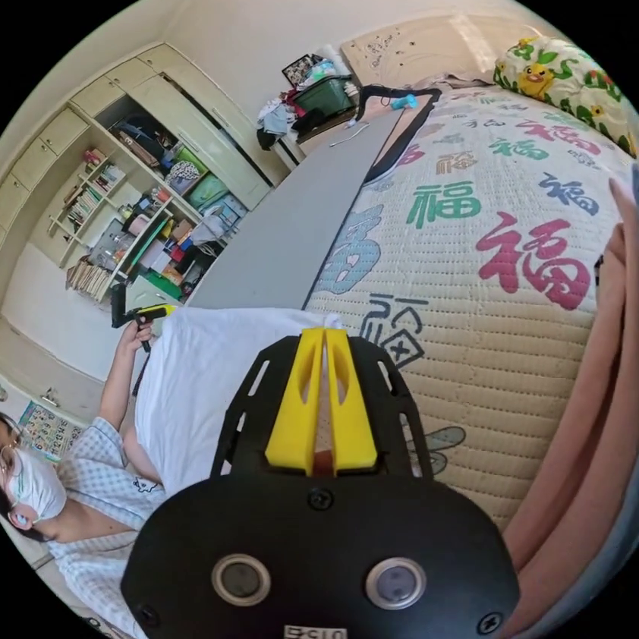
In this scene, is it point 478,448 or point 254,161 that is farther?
point 254,161

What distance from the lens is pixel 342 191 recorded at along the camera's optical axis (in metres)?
0.45

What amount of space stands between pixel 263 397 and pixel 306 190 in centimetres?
66.6

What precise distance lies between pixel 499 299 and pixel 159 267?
9.928ft

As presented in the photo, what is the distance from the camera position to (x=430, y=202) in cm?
27.9

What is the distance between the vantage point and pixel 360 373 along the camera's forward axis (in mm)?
86

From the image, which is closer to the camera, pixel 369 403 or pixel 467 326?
pixel 369 403

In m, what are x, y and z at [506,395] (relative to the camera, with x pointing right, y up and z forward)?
(0.149, -0.058, 0.123)

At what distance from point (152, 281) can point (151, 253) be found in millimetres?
359

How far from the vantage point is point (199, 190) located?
83.38 inches

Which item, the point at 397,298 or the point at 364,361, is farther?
the point at 397,298

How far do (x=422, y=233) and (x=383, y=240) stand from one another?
5.7cm

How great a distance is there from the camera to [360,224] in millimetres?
342

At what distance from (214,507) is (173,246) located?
3.11m

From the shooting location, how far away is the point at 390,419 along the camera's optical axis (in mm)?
67

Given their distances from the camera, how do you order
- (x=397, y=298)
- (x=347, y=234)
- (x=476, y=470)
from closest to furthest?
1. (x=476, y=470)
2. (x=397, y=298)
3. (x=347, y=234)

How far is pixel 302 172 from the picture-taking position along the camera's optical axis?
0.78 meters

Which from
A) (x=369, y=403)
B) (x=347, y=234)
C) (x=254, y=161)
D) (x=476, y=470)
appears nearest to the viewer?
(x=369, y=403)

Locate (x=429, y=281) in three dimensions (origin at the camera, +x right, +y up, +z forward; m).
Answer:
(0.121, 0.043, 0.216)

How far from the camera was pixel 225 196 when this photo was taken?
238.6 cm

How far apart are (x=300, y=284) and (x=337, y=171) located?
453mm

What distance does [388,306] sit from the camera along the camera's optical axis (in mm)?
230

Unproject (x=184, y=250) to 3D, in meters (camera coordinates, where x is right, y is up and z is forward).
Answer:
(-1.621, 0.850, 2.203)
